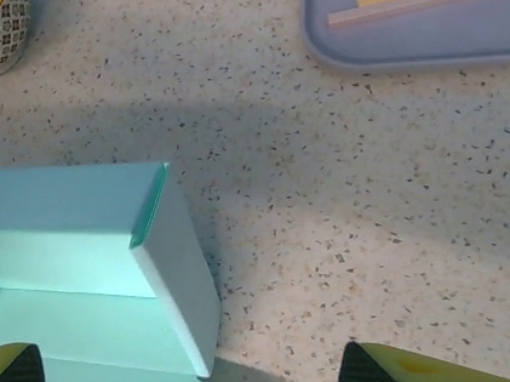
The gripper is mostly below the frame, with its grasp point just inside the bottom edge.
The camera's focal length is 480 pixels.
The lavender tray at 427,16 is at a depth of 259 millimetres.
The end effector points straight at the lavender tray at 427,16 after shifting 130 millimetres right and 44 millimetres up.
